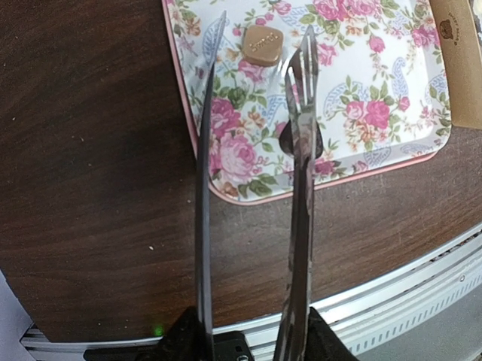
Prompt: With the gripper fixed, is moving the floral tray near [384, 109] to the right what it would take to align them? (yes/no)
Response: No

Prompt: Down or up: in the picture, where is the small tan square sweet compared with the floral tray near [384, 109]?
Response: up

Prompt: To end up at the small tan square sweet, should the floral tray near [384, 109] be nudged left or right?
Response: left

